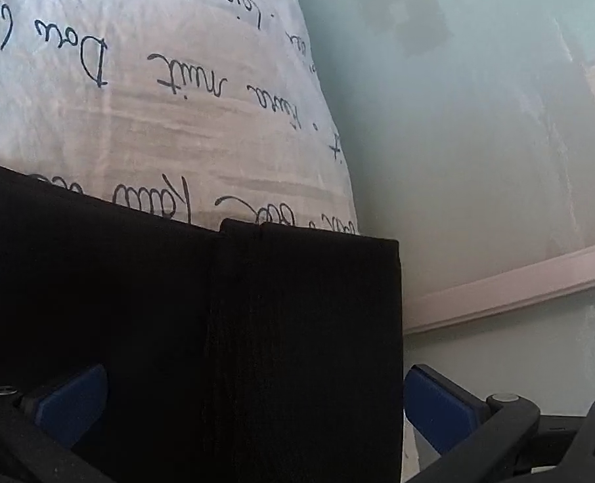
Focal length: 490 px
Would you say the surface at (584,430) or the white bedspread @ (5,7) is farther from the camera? the white bedspread @ (5,7)
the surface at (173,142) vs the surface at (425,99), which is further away the surface at (425,99)
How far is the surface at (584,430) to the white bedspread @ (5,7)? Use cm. 21.8 centimetres
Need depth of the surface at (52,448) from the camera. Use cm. 7.0 centimetres
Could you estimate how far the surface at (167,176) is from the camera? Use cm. 18.8 centimetres
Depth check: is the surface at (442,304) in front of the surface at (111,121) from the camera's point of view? nope
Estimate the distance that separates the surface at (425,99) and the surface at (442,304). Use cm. 24.0 centimetres
